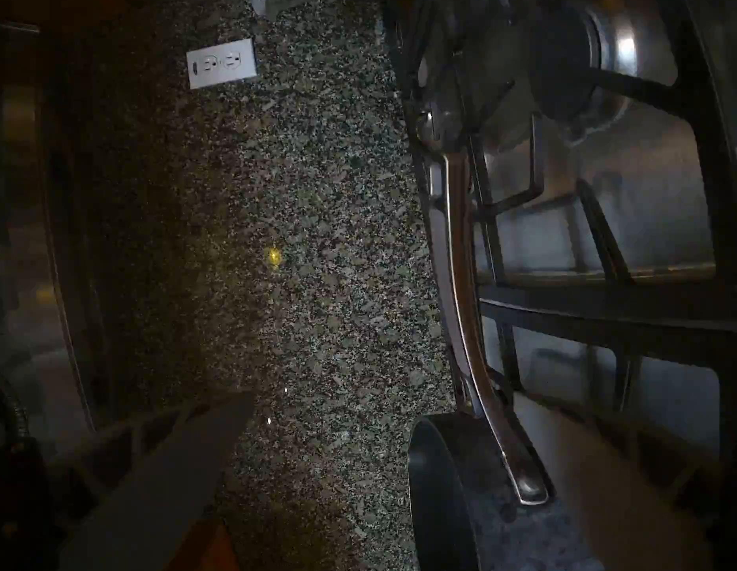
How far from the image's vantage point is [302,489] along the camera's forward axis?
63.3cm

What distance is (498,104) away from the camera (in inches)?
10.69

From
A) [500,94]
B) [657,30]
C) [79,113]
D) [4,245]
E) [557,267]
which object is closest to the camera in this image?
[657,30]

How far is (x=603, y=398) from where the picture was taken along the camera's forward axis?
198 millimetres

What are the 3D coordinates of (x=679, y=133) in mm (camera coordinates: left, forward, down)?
(-115, 124, -57)

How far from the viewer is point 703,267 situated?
0.122 meters

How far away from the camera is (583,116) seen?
7.25 inches

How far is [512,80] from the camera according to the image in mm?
243

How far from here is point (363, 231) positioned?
2.053ft

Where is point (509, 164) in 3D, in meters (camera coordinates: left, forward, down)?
(-0.103, 0.274, -0.089)

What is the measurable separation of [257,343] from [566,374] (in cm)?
49.7

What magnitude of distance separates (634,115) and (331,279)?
0.515 meters

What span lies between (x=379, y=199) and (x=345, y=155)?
0.090 metres

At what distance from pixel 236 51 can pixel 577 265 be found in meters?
0.646

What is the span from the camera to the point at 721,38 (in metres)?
0.095

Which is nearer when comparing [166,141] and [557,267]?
[557,267]

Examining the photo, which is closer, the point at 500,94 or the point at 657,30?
the point at 657,30

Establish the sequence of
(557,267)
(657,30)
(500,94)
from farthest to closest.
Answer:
(500,94), (557,267), (657,30)

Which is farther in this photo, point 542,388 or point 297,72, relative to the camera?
point 297,72

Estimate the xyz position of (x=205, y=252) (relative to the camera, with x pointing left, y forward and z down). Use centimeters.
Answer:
(26.4, 61.6, -5.3)

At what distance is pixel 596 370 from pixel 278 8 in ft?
1.776

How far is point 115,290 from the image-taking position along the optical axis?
609 mm

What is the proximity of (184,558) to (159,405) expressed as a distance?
246 millimetres
